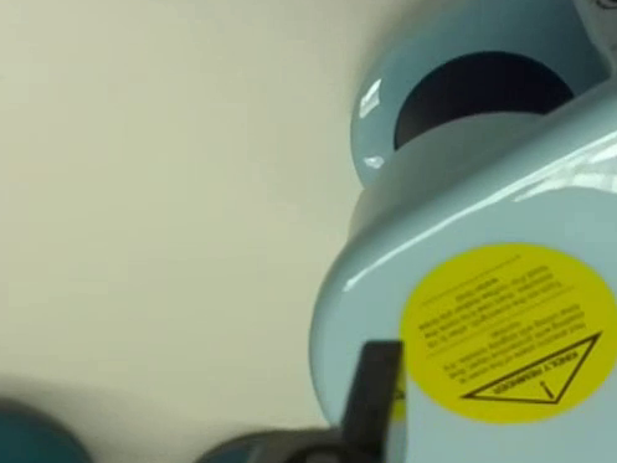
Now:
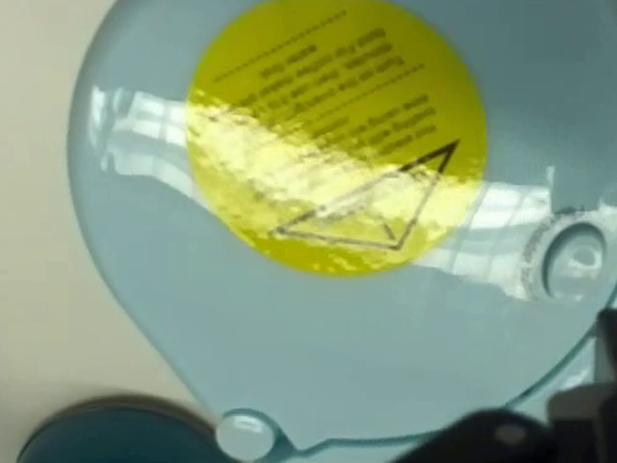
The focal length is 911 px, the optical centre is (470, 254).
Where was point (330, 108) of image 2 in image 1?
[507, 316]
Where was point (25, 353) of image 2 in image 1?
[186, 403]
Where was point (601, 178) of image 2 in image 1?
out of view
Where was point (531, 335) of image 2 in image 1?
out of view
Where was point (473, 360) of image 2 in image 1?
out of view
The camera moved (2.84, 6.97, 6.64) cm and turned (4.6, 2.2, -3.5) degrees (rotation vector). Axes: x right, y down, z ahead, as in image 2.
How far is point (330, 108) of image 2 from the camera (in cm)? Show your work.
In image 1: (507, 316)
Lens distortion: small
Corrected for the turn = (507, 316) rotated by (-4.6, -2.2, 3.5) degrees = (466, 391)
Disparity in y = 391 − 108 = 283 px
Pixels from centre = 391 − 254 = 137 px
Depth = (focal length × move down − pixels from centre × move ahead) / disparity = (911 × 6.97 − 137 × 6.64) / 283 = (6349.67 − 909.68) / 283 = 5439.99 / 283 = 19.2 cm
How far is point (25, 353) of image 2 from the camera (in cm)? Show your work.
In image 1: (186, 403)
Lens distortion: small
Corrected for the turn = (186, 403) rotated by (-4.6, -2.2, 3.5) degrees = (131, 462)
Disparity in y = 462 − 353 = 109 px
Pixels from centre = 462 − 254 = 208 px
Depth = (focal length × move down − pixels from centre × move ahead) / disparity = (911 × 6.97 − 208 × 6.64) / 109 = (6349.67 − 1381.12) / 109 = 4968.55 / 109 = 45.6 cm
